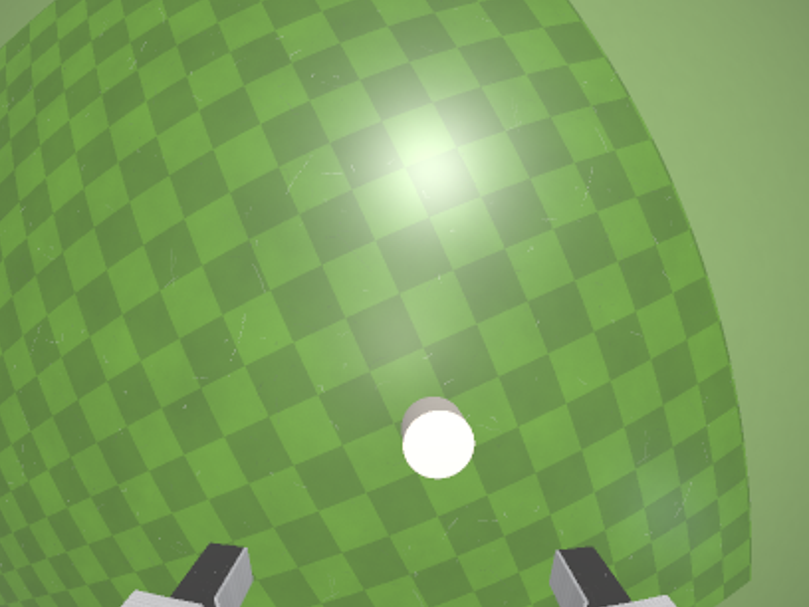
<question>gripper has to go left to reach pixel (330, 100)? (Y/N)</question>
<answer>Y</answer>
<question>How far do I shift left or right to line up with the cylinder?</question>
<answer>Just about 1.9 centimetres right.</answer>
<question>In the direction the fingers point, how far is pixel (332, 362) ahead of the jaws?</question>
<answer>13.8 centimetres forward.</answer>
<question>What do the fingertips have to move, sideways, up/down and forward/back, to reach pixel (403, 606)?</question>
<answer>0.2 centimetres right, 13.0 centimetres down and 13.2 centimetres forward in the gripper frame.</answer>
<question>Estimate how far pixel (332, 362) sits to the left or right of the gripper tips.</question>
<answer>4.3 centimetres left or so.</answer>
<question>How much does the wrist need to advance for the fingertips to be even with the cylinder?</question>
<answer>9.9 centimetres ahead.</answer>
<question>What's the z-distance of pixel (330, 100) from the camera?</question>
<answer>It's roughly 24.4 centimetres from the lens.</answer>
